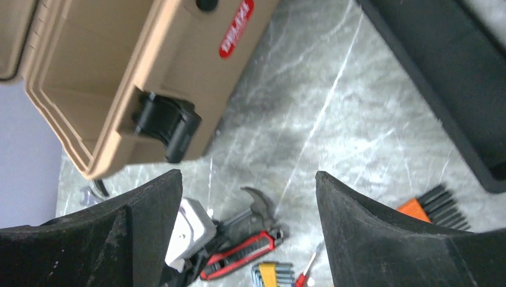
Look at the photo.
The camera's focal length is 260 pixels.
Sweeping your gaze down the frame from its upper edge, which would you notice first, the tool kit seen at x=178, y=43 or the black latch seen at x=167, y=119? -> The tool kit
Would a small pan to the left move the black latch closer to the edge of the picture? -> No
From the wrist camera's view, if the gripper slides right, is it moving toward or away from the tool kit? -> Away from
Splitting the photo down the middle, which half would be safe to throw away if the black latch is needed, right or left? -> Right
To come at the tool kit from its side facing away from the gripper, should you approach it from its right or left, in the camera's view? -> Left
